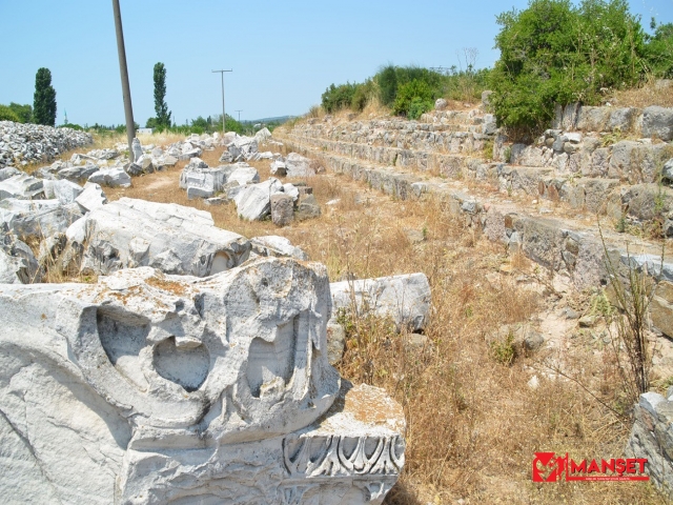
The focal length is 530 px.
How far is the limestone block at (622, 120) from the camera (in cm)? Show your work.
Opposite edges: (609, 117), (637, 117)
Physical span: about 32.7 cm
Apparent span = 637 - 609 = 28 px
Distance = focal length * physical span / apparent span = 530 * 32.7 / 28 = 619.0 cm
